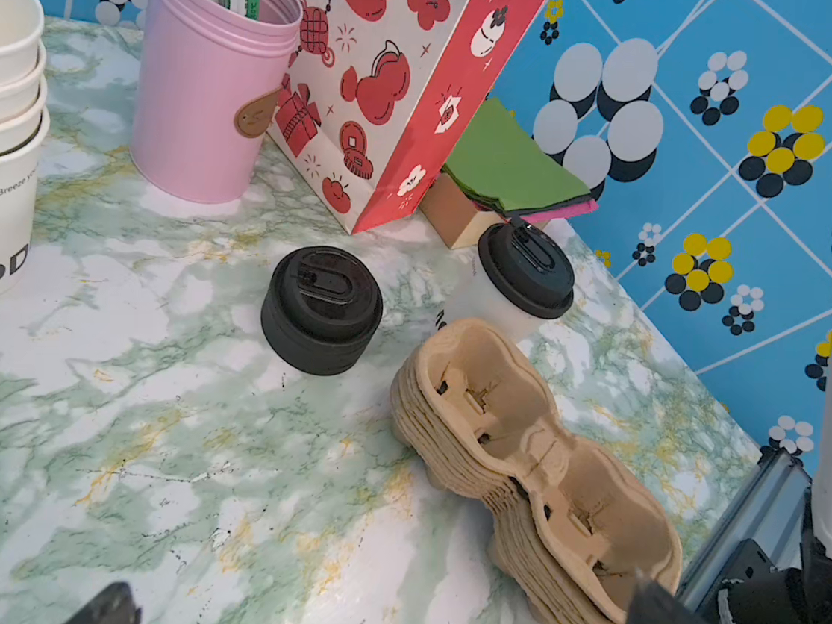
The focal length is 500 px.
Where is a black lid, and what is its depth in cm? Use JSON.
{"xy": [321, 312], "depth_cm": 36.0}
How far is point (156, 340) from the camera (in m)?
0.346
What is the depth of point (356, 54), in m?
0.421
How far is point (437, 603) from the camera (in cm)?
32.8
